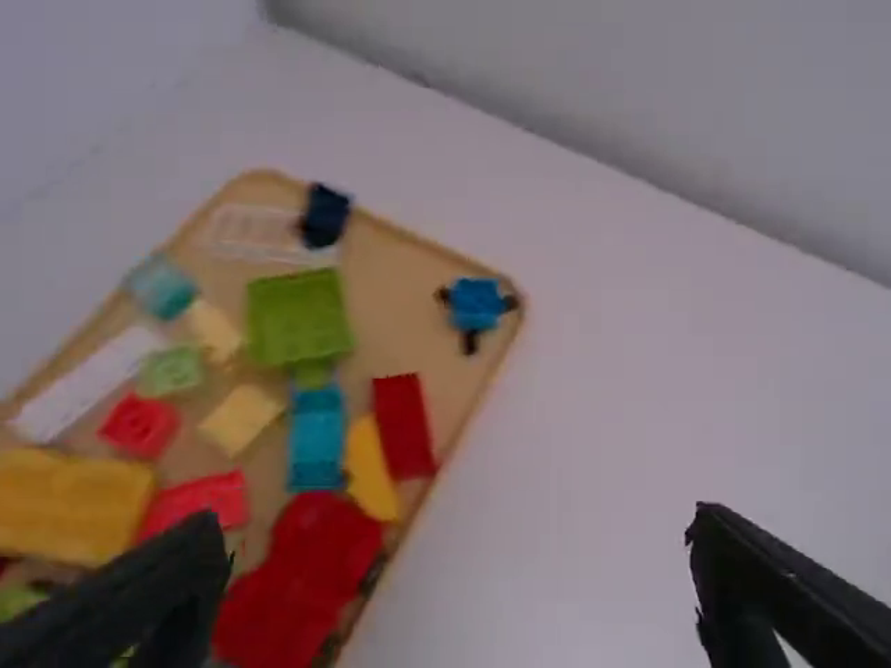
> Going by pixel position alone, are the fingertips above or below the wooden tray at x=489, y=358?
below
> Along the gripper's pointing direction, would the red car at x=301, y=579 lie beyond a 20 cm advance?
nope
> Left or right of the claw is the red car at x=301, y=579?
left
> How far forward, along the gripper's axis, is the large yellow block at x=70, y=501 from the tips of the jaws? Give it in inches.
6
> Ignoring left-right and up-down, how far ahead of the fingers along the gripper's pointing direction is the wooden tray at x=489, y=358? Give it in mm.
271
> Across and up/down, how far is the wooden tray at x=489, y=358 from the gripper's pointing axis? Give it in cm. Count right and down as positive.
[2, 11]
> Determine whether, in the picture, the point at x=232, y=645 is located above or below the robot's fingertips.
below
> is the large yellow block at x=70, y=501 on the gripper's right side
nope
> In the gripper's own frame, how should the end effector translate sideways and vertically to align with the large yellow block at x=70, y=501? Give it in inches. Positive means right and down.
[-9, 6]
